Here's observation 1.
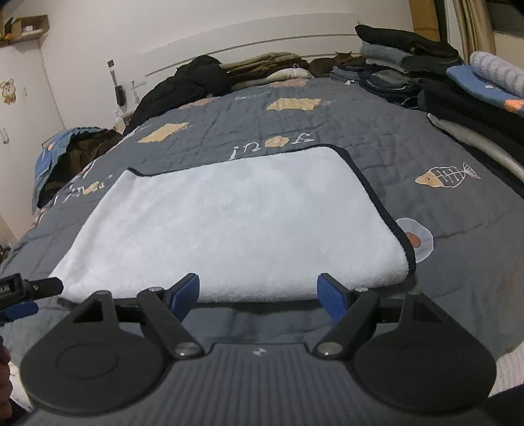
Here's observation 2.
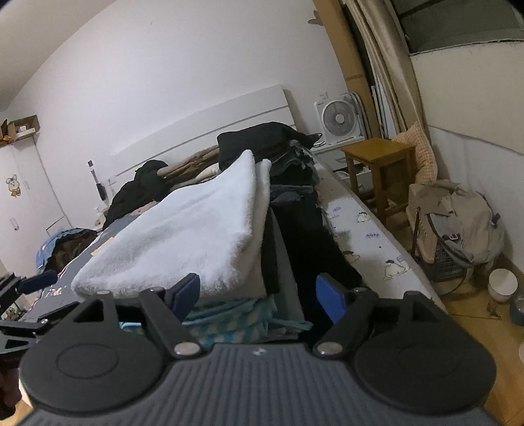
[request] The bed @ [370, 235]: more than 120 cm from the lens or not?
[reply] no
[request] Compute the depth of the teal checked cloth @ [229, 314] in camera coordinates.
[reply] around 18.1 cm
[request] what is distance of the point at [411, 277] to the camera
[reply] around 39.1 cm
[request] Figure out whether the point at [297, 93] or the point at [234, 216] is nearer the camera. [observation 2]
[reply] the point at [234, 216]
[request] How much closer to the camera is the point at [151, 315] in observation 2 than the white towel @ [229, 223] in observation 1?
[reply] 20.9 cm
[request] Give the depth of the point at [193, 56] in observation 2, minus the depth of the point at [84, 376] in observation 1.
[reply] 159.3 cm
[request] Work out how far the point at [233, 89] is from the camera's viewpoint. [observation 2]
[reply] around 175.7 cm
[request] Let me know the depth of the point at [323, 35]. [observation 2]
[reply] around 151.9 cm
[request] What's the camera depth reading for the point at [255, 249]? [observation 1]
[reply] around 23.8 cm
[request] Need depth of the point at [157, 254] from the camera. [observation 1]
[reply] around 26.2 cm
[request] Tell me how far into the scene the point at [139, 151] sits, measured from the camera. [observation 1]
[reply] around 75.3 cm
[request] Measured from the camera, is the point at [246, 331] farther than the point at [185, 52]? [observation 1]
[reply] no
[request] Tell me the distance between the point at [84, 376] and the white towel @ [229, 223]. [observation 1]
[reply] around 24.4 cm
